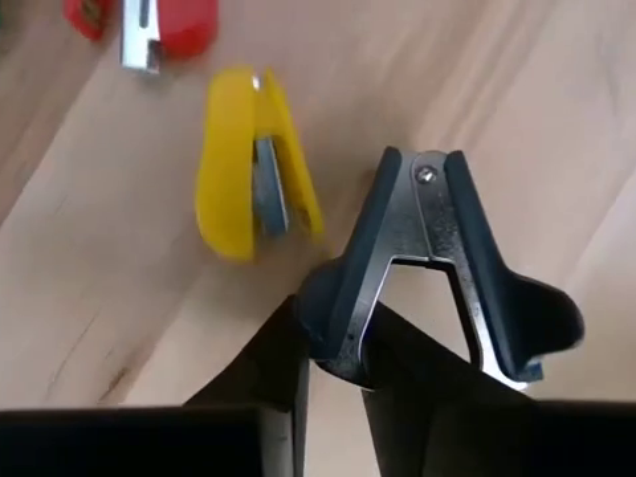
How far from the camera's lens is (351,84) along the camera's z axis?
0.320 feet

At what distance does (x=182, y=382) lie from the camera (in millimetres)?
102

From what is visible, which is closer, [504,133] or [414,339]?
[414,339]

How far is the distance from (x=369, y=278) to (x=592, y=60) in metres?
0.081

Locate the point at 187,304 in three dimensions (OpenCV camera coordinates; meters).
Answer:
(-0.030, 0.015, 0.098)

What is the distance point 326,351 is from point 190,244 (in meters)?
0.039

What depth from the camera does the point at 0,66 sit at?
0.082 m

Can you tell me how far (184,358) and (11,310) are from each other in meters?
0.039

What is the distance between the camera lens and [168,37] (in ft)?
0.283

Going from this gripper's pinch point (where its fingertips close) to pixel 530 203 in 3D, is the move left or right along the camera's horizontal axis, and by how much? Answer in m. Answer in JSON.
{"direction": "right", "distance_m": 0.050}

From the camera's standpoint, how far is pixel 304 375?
7.7cm

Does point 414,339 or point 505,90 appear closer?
point 414,339

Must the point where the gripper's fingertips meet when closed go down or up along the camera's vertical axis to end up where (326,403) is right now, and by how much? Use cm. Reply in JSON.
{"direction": "down", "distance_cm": 2.4}

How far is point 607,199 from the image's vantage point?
0.117 m

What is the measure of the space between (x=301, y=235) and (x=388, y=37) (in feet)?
0.161

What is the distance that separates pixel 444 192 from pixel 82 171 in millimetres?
76

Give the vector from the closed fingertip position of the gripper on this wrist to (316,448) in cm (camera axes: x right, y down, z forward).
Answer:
(-0.5, 3.7, 0.3)

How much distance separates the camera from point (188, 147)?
92 millimetres

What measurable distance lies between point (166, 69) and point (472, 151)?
73mm

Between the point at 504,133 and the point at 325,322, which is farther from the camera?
the point at 504,133

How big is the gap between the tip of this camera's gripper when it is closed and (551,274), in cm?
5.9

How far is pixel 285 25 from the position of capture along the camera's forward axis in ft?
0.302

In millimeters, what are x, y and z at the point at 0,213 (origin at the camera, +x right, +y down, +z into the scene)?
(-67, -5, 86)

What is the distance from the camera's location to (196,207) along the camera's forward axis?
0.306ft

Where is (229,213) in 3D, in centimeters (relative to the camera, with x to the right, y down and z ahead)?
(-1.9, -0.5, 9.3)
